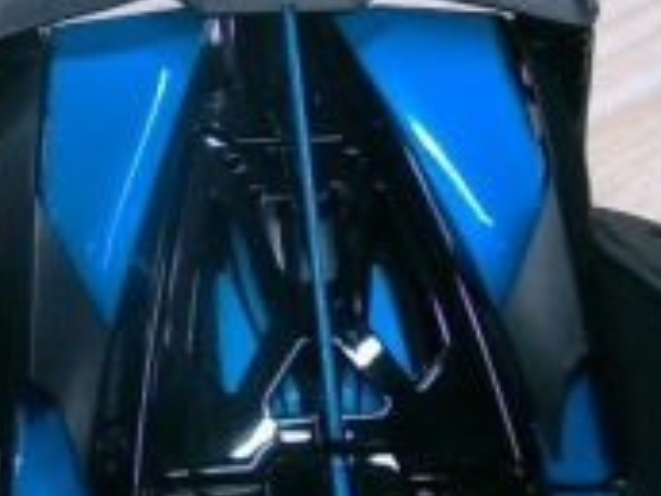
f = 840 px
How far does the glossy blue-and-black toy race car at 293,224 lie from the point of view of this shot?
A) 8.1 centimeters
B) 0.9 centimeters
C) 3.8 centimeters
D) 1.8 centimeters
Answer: A
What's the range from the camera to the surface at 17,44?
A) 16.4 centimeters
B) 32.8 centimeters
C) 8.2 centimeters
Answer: C
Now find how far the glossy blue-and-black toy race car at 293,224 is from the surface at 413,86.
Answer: 1.9 centimeters
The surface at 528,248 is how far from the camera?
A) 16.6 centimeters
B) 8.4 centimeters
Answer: B
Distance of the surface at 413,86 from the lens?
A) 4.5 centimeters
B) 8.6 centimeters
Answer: B
